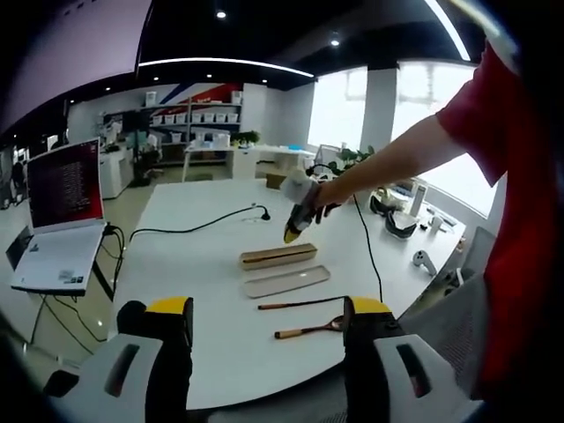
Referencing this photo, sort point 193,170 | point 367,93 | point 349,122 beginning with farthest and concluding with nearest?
point 193,170 → point 349,122 → point 367,93

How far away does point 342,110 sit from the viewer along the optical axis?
3.419 metres

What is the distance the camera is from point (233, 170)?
303.4 cm

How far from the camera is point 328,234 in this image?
70.4cm

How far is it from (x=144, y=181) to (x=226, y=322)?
13.799ft

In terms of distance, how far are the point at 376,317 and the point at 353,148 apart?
379.7cm

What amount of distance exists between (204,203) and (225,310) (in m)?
0.598

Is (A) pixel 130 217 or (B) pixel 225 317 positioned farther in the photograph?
(A) pixel 130 217

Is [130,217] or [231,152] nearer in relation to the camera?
[130,217]

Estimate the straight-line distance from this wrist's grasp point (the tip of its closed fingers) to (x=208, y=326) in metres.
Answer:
0.290

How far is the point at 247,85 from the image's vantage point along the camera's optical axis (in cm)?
484.8

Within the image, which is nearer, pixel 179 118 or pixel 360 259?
pixel 360 259

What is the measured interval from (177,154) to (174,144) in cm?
32.9

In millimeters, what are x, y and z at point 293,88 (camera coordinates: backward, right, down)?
(-4921, 564, -3953)

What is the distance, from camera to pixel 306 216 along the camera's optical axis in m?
0.440

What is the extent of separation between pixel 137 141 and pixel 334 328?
4.568 m

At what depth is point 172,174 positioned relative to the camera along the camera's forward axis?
4060 millimetres

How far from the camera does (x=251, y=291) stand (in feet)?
1.369

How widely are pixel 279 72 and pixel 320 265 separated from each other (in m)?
5.888

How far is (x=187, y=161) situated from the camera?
10.064 ft

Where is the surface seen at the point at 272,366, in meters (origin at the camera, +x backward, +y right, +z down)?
(-0.250, -0.006, 0.272)

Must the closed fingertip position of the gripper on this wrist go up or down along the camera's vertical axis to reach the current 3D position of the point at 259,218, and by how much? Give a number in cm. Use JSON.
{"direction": "up", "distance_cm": 3.2}

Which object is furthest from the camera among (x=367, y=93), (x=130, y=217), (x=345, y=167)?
(x=367, y=93)

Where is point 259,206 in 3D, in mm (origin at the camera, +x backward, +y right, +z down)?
(-876, -78, -33)

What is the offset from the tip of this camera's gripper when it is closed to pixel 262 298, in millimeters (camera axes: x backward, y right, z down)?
(-277, -30, 146)

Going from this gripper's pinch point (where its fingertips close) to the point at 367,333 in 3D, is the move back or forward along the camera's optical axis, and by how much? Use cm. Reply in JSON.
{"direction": "back", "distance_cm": 5.7}

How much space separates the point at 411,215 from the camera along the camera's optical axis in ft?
3.421
